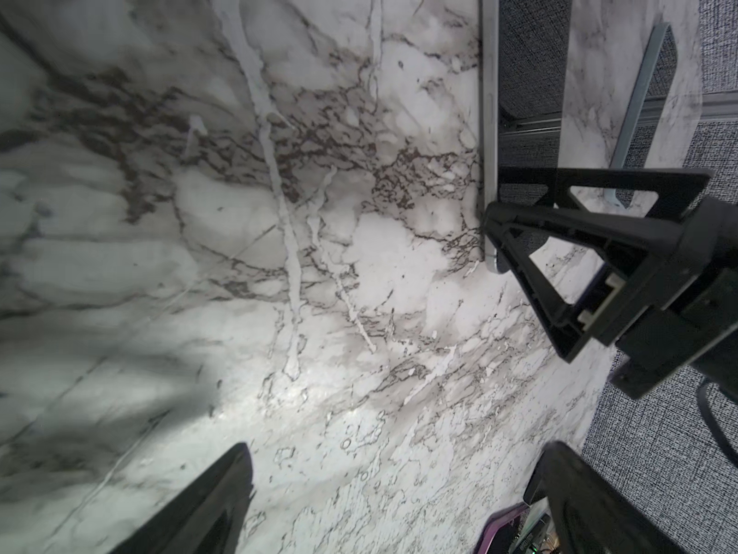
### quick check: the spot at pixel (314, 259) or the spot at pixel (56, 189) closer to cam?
The spot at pixel (56, 189)

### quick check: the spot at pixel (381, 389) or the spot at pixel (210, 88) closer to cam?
The spot at pixel (210, 88)

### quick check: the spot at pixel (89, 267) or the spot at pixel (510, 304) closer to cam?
The spot at pixel (89, 267)

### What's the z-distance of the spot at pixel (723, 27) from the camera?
15.7 inches

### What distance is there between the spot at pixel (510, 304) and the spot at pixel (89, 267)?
9.0 inches

